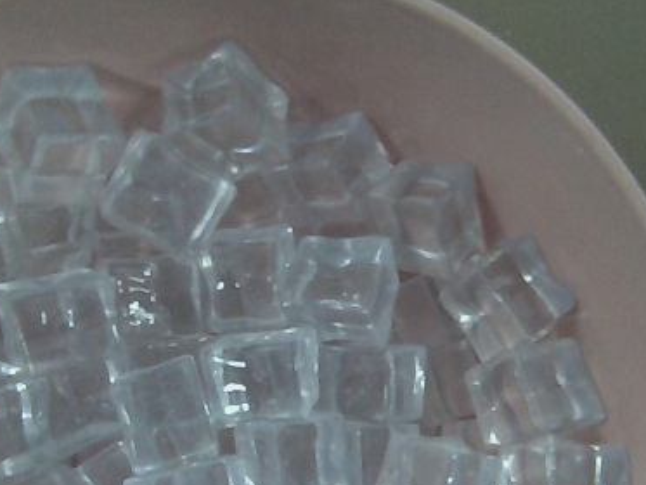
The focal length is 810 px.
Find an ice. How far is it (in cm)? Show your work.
Position in the image: (340, 295)
Edge pixels: (289, 283), (395, 292)
Span in pixels = sqrt((395 - 289)^2 + (292 - 283)^2) = 106 px
Real span ≈ 2.9 cm
Depth = focal length * real span / span in pixels = 810 * 2.9 / 106 = 22.2 cm
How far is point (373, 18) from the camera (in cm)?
19.8
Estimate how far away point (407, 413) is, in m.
0.22
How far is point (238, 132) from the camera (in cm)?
20.7
